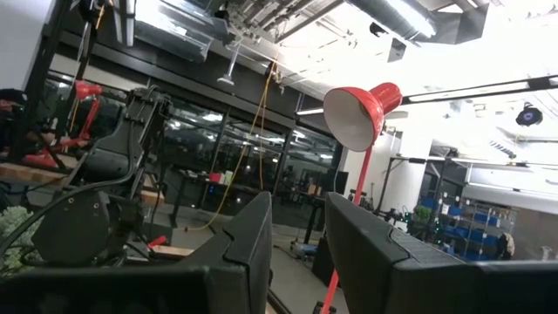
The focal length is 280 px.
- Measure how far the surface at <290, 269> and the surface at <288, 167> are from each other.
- Around 6.4 ft
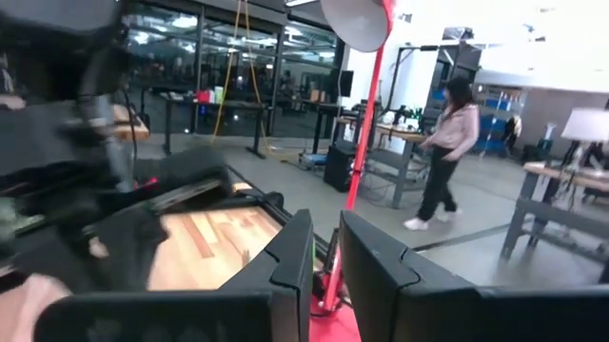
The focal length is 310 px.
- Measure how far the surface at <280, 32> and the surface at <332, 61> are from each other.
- Around 3.3 ft
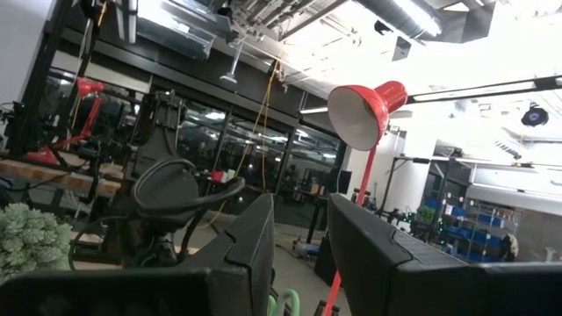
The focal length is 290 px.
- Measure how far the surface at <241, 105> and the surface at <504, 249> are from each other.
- Around 16.0 ft
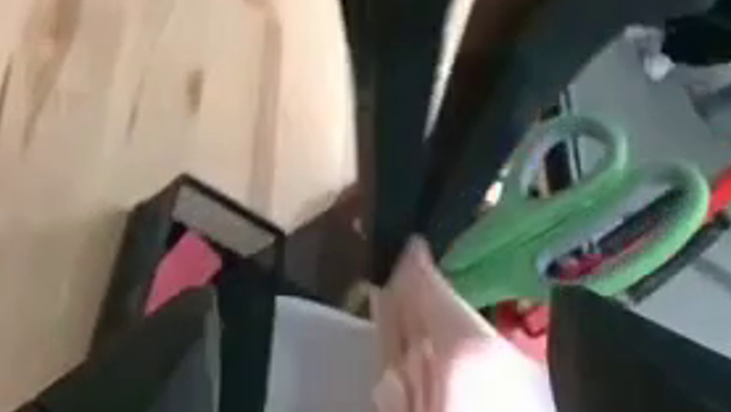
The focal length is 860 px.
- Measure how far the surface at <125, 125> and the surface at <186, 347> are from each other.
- Around 1.0 ft
